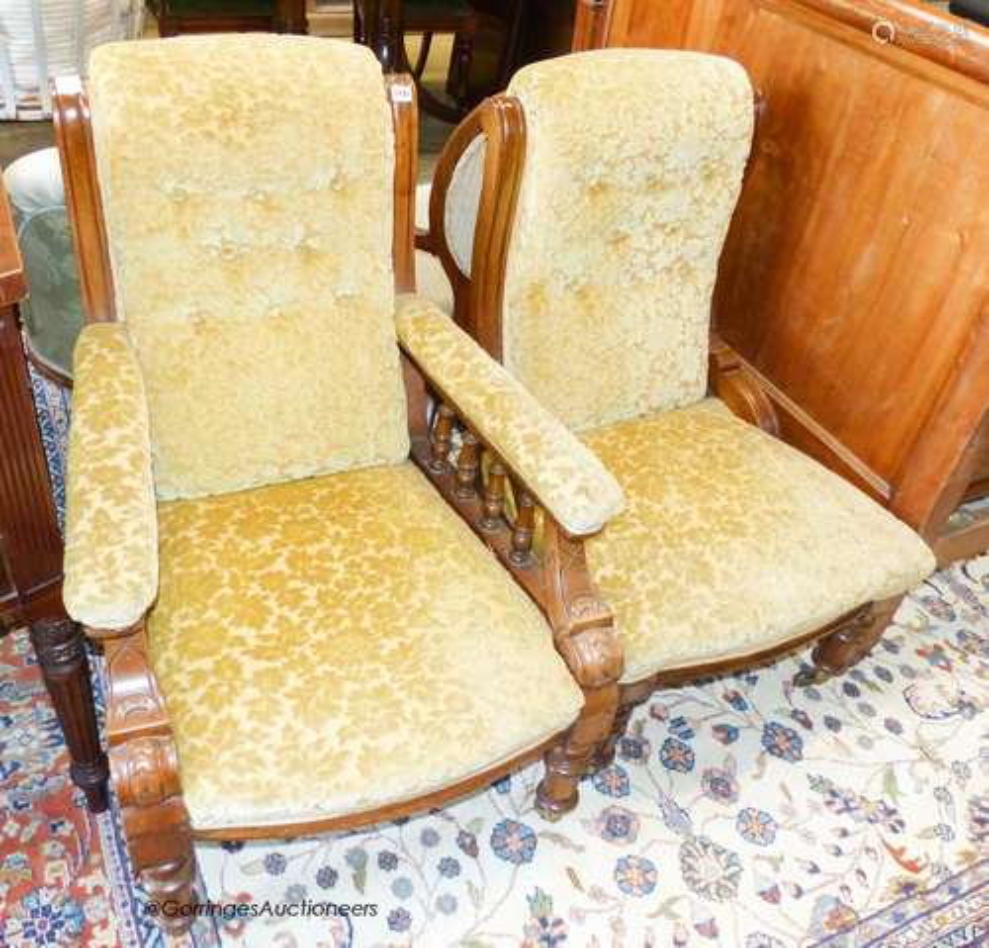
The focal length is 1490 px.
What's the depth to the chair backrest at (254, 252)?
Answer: 196.2 centimetres.
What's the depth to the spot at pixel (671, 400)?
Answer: 235.7 centimetres.
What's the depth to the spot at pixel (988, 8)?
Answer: 226.6 centimetres.
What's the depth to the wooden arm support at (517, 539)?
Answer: 198.0 centimetres.
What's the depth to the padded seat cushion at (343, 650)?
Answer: 184.3 centimetres.
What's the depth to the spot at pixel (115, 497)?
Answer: 173.7 centimetres.
